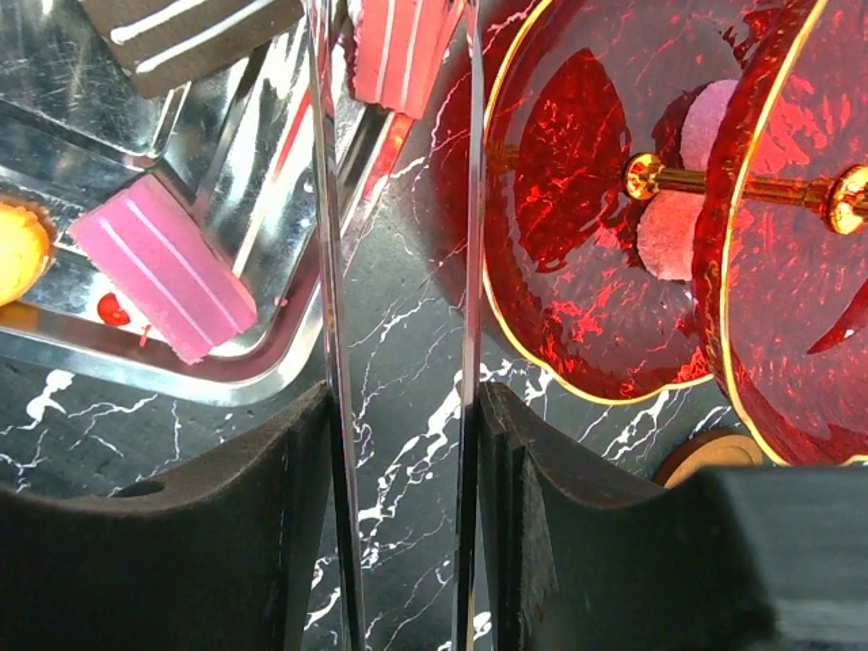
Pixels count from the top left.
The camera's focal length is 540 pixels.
Would a gripper nudging the silver tray at <227, 141> straight to the image's closest side edge push it right or left?
1: left
2: right

1

Should a centred tool travel away from or towards the left side of the frame to grab the silver tray at <227, 141>?
1: away from
2: towards

2

Which side of the pink block sweet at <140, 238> do I put my fingers on to slide it closer to the gripper, left or right, in the camera view?
1: right
2: left

2

